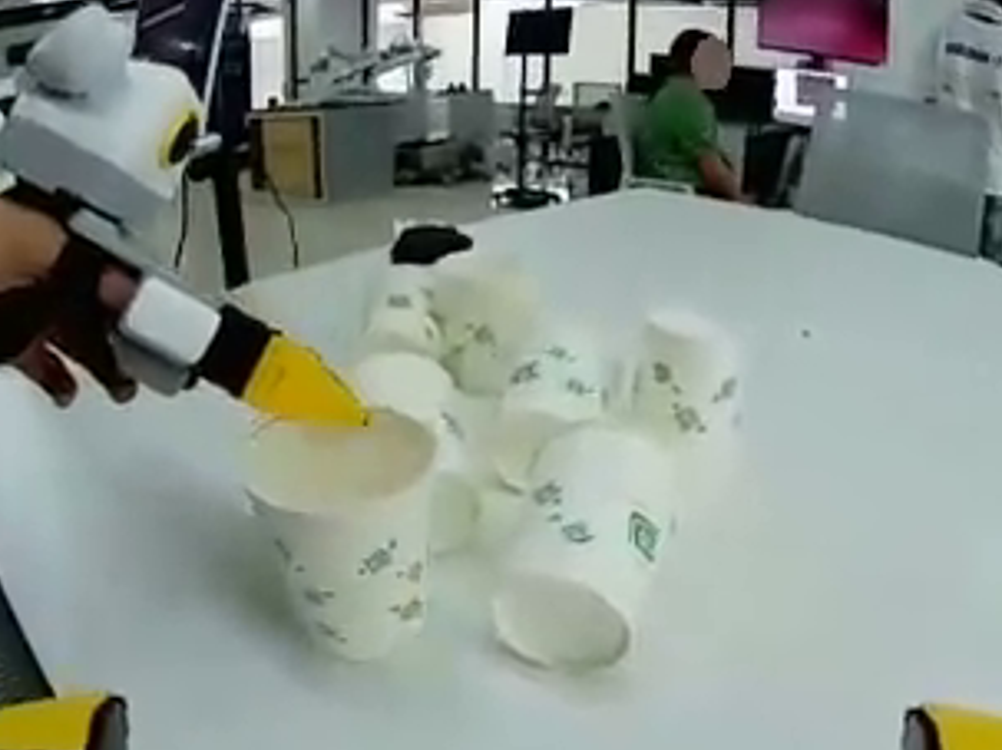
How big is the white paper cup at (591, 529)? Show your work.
Real size ≈ 10.2 cm
Edge pixels: (543, 666), (627, 430)
Apparent size = √((627 - 543)² + (666 - 430)²) = 251 px
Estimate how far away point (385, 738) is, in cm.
22.4
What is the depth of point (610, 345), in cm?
56.4
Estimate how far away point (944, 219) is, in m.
1.350
